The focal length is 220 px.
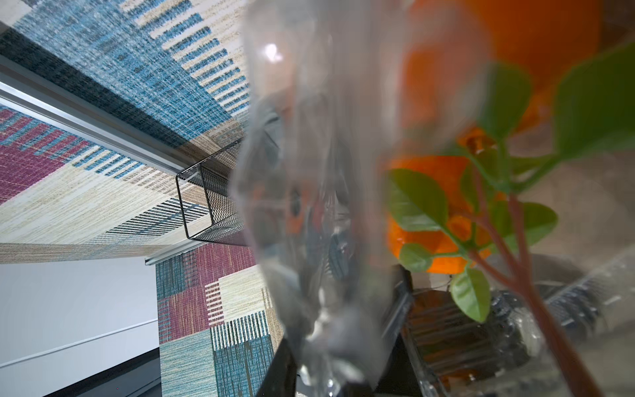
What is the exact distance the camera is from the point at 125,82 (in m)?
0.280

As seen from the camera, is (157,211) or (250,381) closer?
(157,211)

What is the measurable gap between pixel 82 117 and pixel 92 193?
238 millimetres

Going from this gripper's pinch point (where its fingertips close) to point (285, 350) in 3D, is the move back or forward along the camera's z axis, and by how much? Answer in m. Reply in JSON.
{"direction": "back", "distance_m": 0.024}

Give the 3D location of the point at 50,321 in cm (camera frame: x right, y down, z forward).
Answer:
(-149.9, 66.0, 126.6)

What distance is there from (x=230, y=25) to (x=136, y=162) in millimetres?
291

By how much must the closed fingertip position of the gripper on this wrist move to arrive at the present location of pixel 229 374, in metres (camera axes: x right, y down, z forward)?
(-0.269, 0.477, 0.617)

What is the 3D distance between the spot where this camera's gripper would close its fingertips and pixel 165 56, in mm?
327

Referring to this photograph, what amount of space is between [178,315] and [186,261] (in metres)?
0.177

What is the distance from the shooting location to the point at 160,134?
36.8 cm

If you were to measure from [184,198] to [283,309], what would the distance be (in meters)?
0.562

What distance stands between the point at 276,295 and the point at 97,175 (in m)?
0.487

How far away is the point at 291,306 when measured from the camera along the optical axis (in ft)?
0.261

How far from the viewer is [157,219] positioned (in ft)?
1.992

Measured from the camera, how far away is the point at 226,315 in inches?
29.95

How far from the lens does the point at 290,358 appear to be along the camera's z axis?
6.8cm

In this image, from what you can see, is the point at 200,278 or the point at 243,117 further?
the point at 200,278

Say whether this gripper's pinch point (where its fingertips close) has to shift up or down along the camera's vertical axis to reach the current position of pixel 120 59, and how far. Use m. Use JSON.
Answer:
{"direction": "up", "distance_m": 0.198}

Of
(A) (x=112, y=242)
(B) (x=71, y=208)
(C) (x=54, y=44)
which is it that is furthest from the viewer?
(A) (x=112, y=242)

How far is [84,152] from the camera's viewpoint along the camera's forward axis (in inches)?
13.52

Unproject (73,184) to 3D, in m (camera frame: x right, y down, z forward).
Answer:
(-0.421, -0.020, 0.390)

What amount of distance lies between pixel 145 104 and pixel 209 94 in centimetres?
8.6

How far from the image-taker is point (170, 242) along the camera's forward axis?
791 millimetres

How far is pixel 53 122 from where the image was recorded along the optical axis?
0.817 ft

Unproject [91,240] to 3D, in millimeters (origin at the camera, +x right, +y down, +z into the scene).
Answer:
(-583, 107, 585)

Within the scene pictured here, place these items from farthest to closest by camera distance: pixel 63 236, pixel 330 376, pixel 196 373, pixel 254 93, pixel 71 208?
pixel 196 373 > pixel 63 236 > pixel 71 208 > pixel 254 93 > pixel 330 376

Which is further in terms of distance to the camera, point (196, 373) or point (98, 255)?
point (196, 373)
